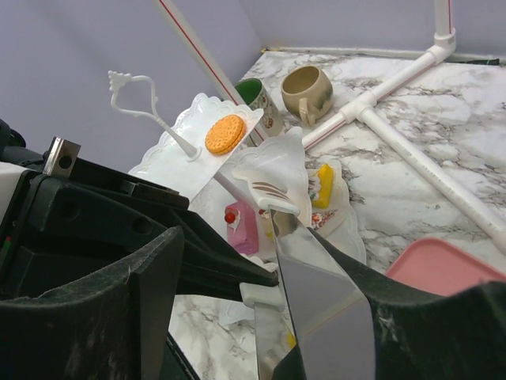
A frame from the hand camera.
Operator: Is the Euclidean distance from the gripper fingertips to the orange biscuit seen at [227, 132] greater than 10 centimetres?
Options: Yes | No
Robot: Yes
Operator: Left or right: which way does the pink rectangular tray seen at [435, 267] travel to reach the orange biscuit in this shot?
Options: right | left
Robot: left
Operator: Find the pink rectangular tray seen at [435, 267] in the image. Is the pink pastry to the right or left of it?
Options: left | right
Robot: left
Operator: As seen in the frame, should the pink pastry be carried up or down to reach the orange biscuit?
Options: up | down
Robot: up
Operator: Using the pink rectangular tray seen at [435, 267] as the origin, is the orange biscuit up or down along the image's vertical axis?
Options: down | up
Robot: up
